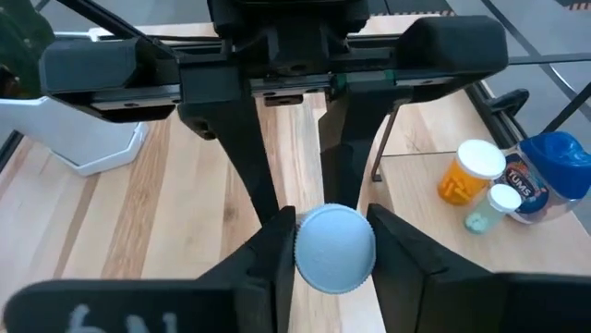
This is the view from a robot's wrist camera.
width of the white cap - 24mm.
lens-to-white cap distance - 90mm.
